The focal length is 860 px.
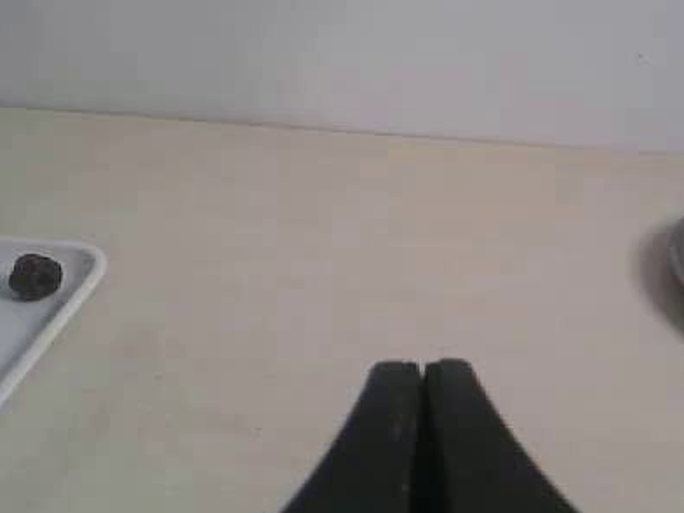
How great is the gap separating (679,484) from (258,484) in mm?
184

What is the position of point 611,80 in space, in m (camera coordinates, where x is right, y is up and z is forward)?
(0.215, 0.140, 0.662)

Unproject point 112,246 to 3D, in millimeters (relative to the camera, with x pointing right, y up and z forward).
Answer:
(-142, 7, 550)

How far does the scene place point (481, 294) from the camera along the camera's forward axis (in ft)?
1.659

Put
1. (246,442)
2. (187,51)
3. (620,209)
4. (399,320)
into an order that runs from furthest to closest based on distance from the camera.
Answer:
(187,51) > (620,209) > (399,320) > (246,442)

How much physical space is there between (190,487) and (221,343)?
0.098m

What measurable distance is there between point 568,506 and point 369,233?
486 millimetres

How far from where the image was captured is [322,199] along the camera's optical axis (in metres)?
0.607

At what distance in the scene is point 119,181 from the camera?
0.626 m

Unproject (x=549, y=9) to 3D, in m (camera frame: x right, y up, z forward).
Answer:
(0.159, 0.190, 0.638)

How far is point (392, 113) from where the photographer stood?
2.327 ft

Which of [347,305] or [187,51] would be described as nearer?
[347,305]

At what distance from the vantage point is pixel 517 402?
0.424 meters

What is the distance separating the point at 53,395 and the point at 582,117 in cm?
45.3

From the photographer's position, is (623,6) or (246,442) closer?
(246,442)

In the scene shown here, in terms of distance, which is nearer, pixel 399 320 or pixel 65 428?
pixel 65 428

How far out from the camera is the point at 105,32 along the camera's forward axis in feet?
2.334

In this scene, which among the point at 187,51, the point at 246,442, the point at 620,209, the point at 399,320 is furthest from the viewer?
the point at 187,51

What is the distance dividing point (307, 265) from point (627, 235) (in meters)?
0.217

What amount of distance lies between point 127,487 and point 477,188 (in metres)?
0.342

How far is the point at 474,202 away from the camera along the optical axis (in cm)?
60.8

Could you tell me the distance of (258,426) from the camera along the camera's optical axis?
1.352ft

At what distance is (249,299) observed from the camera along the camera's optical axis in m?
0.499
